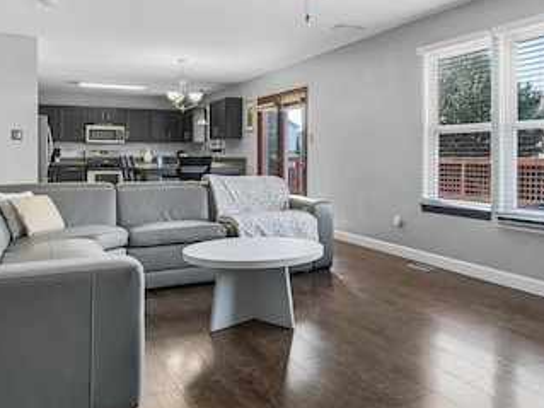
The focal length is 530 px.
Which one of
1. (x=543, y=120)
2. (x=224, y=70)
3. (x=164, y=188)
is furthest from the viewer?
(x=224, y=70)

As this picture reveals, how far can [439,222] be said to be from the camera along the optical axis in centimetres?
497

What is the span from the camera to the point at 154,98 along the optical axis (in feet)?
39.2

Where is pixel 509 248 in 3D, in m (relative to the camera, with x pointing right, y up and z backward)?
(1.94, -0.37, -4.17)

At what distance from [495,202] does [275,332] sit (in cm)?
220

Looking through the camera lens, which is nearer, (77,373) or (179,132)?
(77,373)

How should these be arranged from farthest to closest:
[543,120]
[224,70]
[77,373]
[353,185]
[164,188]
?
[224,70]
[353,185]
[164,188]
[543,120]
[77,373]

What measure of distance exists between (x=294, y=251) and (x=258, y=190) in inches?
79.7

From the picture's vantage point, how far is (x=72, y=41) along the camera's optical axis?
657 centimetres

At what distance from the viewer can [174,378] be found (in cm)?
274

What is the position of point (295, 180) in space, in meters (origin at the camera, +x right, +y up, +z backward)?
(0.39, 0.38, -8.25)

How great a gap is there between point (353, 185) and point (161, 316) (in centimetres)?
332

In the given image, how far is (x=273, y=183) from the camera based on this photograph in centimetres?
542

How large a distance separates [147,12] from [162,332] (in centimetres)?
321

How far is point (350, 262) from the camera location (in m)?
5.32

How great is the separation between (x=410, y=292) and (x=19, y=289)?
9.30 feet

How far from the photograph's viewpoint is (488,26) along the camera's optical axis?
4248 millimetres

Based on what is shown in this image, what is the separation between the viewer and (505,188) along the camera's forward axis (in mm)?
4206

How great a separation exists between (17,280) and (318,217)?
317 centimetres

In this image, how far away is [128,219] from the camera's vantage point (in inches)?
195

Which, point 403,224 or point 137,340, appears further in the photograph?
point 403,224

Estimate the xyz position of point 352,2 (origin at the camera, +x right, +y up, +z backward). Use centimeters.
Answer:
(72, 180, -459)

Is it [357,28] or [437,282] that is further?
[357,28]
